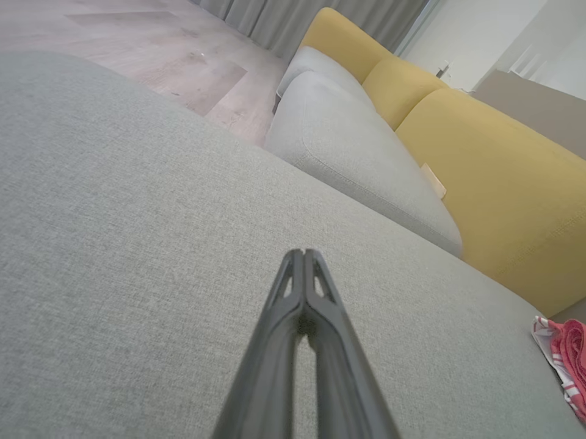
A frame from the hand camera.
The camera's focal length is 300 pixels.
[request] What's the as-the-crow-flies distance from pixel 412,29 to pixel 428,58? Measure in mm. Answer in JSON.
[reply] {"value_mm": 960}
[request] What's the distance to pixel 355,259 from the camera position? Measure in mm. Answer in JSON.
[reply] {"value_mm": 321}
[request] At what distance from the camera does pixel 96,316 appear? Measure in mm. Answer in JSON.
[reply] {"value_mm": 157}
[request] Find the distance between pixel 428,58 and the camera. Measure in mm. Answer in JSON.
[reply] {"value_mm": 2469}
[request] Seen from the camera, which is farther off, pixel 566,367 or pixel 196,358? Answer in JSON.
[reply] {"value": "pixel 566,367"}
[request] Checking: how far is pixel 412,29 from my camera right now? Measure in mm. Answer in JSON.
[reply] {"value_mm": 3145}
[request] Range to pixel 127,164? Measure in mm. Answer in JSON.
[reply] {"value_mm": 252}
